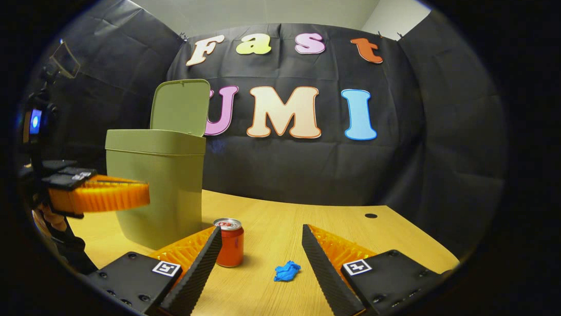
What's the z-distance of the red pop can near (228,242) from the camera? 23.1 cm or so.
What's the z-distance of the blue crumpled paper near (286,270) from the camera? 22.9 cm or so.
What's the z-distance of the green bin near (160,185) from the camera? 21.2 cm or so.
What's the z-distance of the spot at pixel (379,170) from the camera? 68.1 cm or so.
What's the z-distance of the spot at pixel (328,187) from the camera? 72.3 cm or so.
